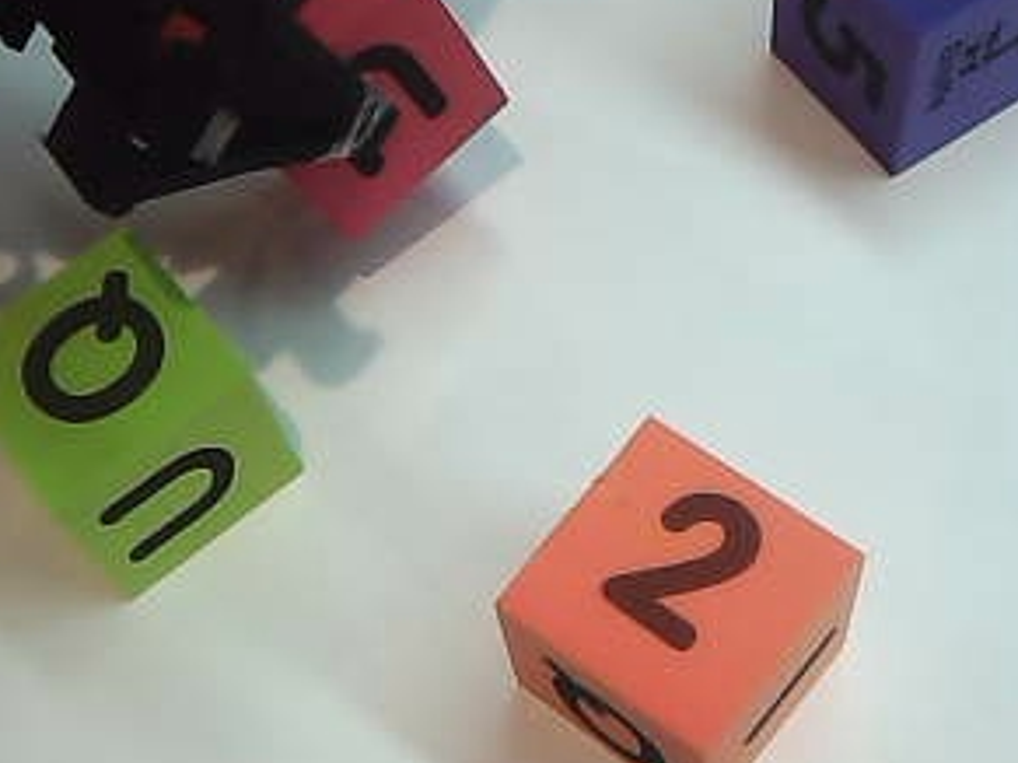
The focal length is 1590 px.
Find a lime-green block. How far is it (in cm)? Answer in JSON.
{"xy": [134, 418], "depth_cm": 33.2}
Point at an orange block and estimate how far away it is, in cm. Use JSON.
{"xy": [676, 614], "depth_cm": 29.9}
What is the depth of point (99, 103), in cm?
27.4
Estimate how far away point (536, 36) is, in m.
0.423
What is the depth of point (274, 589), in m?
0.367
